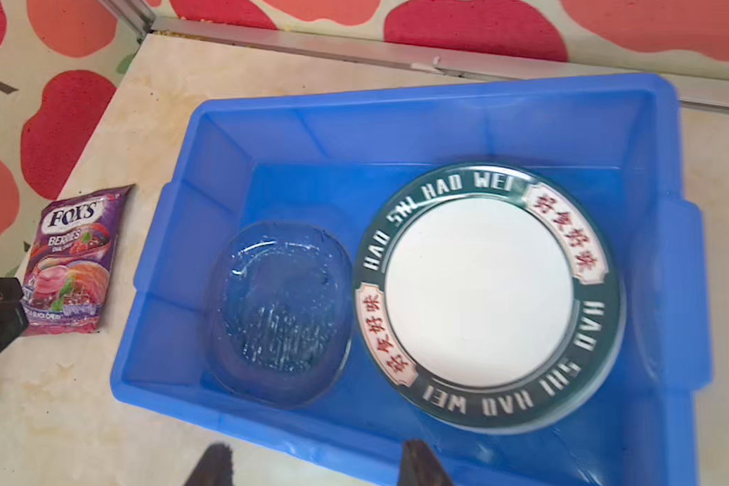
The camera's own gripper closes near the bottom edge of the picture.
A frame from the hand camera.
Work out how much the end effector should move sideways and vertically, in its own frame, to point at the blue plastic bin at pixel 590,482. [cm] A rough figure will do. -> 18 cm right and 20 cm down
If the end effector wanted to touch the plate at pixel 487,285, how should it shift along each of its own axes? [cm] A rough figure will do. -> 13 cm right, 12 cm down and 22 cm forward
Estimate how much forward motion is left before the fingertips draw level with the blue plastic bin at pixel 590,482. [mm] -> 126 mm
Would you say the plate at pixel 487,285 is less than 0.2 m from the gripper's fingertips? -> no
